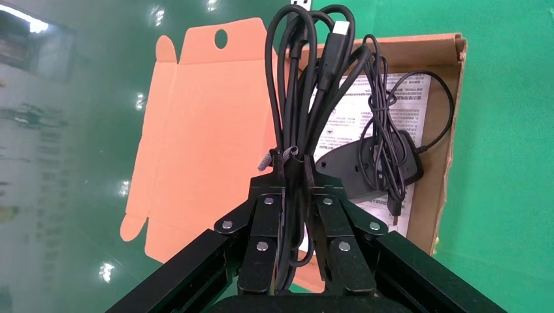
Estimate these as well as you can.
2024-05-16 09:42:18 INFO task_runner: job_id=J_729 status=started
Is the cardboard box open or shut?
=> Open
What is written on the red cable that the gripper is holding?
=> The cable is black, not red
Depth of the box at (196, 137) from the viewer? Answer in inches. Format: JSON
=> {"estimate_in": 15.9}
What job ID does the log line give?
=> J_729
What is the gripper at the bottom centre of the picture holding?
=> A bundle of black cable
